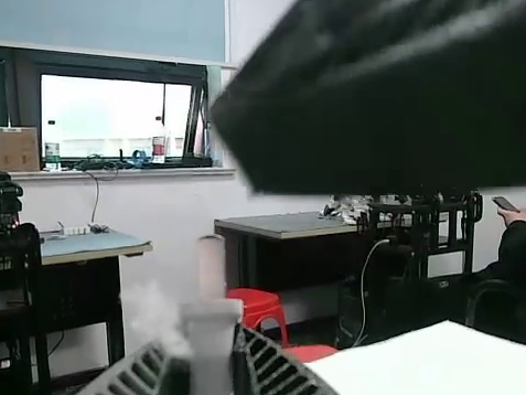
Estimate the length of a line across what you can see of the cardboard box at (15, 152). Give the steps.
Physical size ≈ 12.8 cm
Endpoints: (14, 128), (16, 170)
Size in the image = √((16 - 14)² + (170 - 128)²) = 42 px
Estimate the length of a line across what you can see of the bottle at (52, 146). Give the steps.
Physical size ≈ 17.1 cm
Endpoints: (52, 120), (52, 170)
Size in the image = 170 - 120 = 50 px
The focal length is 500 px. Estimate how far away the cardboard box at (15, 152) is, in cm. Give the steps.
Distance = focal length · physical size / size in the image = 500 · 12.8 / 42 = 152.4 cm
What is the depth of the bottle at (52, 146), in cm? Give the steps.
Distance = focal length · physical size / size in the image = 500 · 17.1 / 50 = 171.0 cm
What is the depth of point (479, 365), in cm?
51.8
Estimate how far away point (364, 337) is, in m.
1.578
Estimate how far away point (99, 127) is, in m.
1.787
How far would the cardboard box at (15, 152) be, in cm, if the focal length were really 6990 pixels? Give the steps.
Distance = focal length · physical size / size in the image = 6990 · 12.8 / 42 = 2130.3 cm
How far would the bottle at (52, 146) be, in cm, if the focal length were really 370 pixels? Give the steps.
Distance = focal length · physical size / size in the image = 370 · 17.1 / 50 = 126.5 cm
